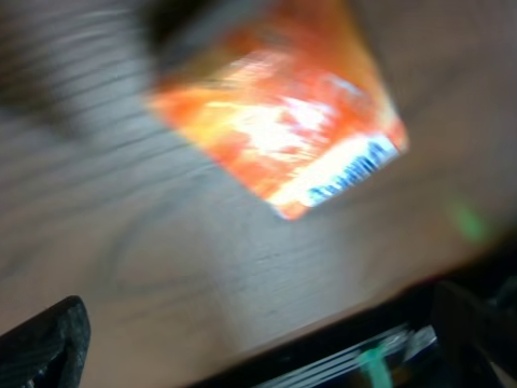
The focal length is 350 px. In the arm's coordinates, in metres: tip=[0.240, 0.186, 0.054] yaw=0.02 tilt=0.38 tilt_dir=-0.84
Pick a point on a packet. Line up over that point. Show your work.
Packet: at (275, 100)
Where the gripper would land: (211, 174)
Offset right in the image: about 0.017 m
Offset up in the image: about 0.045 m
Image right, in the arm's axes = (cos(yaw), sin(yaw)) = (cos(0.02), sin(0.02)) = (1.000, 0.020)
Image up, in the arm's axes = (-sin(yaw), cos(yaw)) = (-0.020, 1.000)
Move = offset right * image right + offset up * image up = 0.017 * (1.000, 0.020) + 0.045 * (-0.020, 1.000) = (0.016, 0.045) m
Target = tip + move = (0.240, 0.186) + (0.016, 0.045) = (0.256, 0.231) m
Length of the move = sqrt(0.016^2 + 0.045^2) = 0.048 m
Lined up before moving (within 0.02 m)? 0.048 >= 0.02, so no
